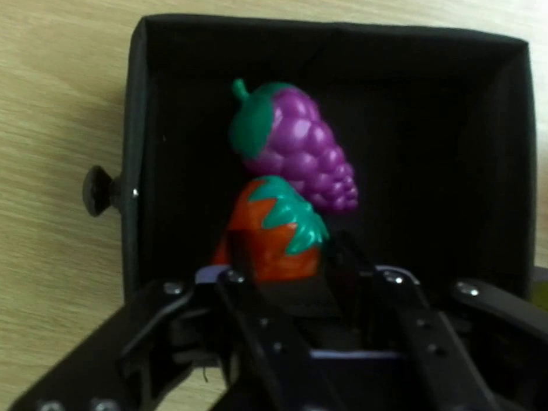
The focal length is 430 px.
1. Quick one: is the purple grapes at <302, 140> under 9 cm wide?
Yes
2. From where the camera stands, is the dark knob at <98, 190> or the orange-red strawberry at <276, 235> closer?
the orange-red strawberry
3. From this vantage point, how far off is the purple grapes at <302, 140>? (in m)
Approximately 0.184 m.
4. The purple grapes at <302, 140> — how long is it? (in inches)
It's about 2.6 in long.
